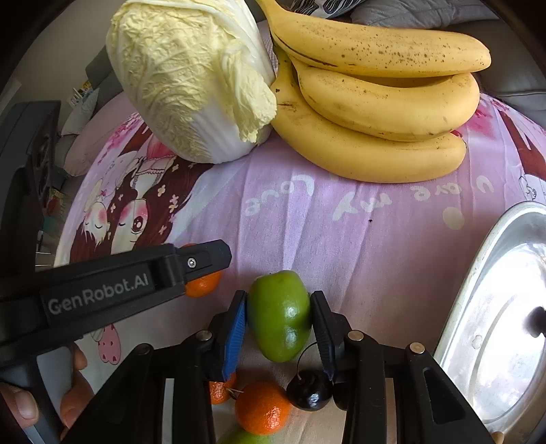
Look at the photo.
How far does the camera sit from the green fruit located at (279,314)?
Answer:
approximately 9.9 cm
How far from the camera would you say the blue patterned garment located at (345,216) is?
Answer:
not found
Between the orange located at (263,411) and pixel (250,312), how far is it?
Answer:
approximately 6.1 cm
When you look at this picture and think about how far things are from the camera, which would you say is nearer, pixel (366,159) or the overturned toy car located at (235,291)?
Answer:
not in frame
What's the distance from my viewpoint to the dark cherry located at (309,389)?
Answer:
approximately 9.4 cm
